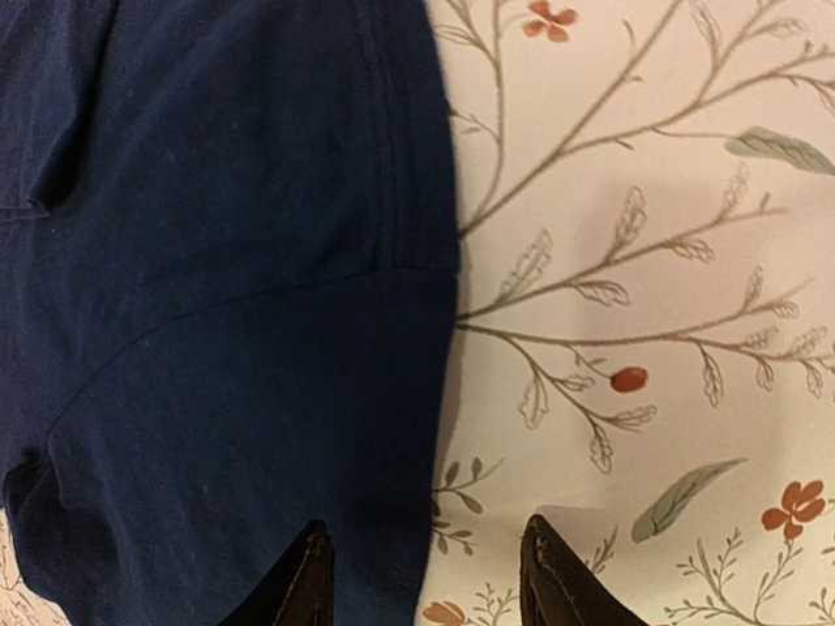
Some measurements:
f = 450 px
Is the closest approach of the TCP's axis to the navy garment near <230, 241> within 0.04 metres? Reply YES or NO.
NO
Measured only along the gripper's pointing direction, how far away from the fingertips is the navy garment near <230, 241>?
1.3 inches
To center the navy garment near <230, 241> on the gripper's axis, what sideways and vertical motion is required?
left by 1.8 inches and up by 2.4 inches
